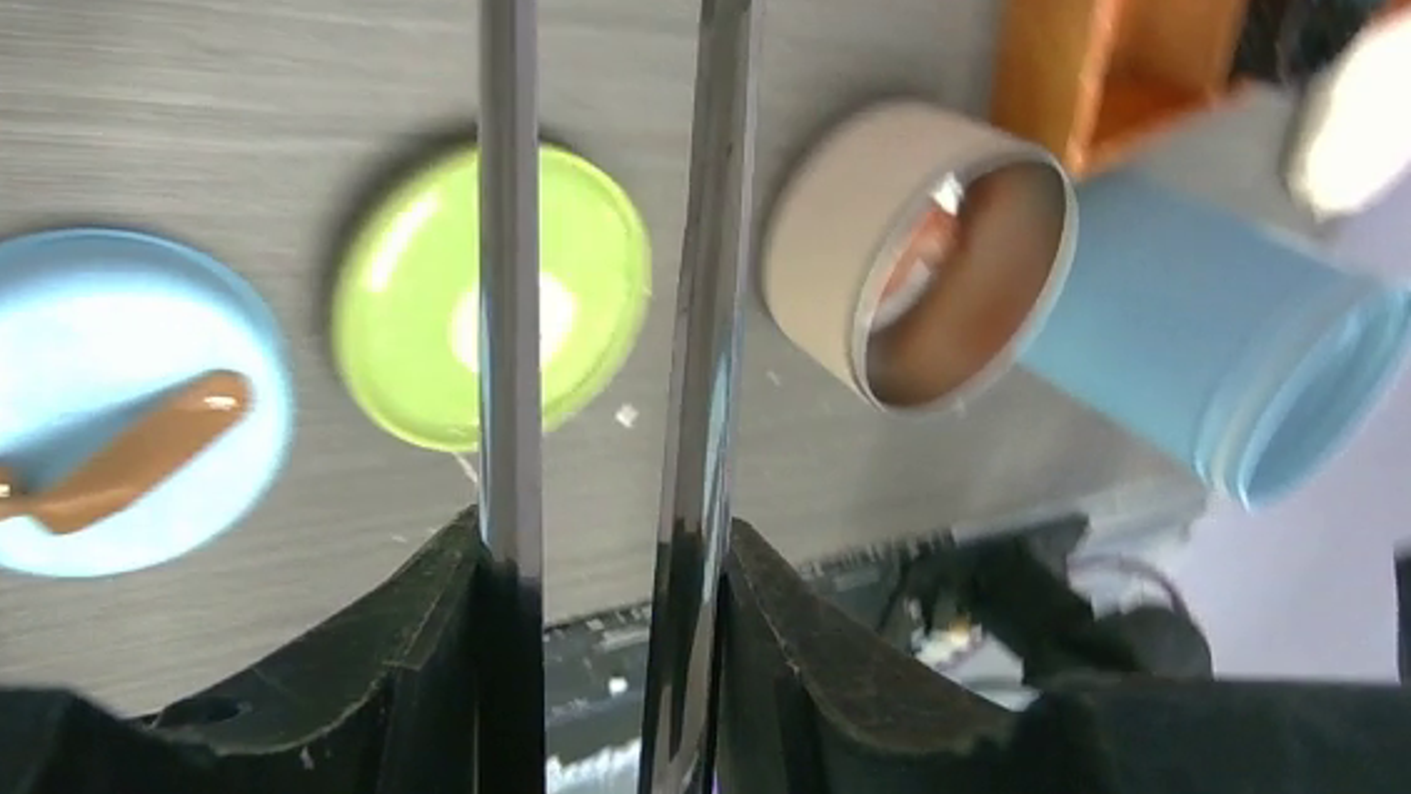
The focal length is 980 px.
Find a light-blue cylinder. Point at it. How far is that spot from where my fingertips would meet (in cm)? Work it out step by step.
Where the fingertips would meet: pixel (598, 527), depth ≈ 14.9 cm
Light-blue cylinder: pixel (1202, 330), depth ≈ 39.4 cm
Forward = object depth - fingertip depth = 39.4 - 14.9 = 24.5 cm
Right of the fingertips ≈ 24.1 cm
Down from the fingertips ≈ -5.2 cm
Distance = √(forward² + right² + down²) = √(24.5² + 24.1² + (-5.2)²) = 34.8 cm
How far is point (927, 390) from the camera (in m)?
0.43
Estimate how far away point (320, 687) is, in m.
0.08
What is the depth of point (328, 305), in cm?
31.8
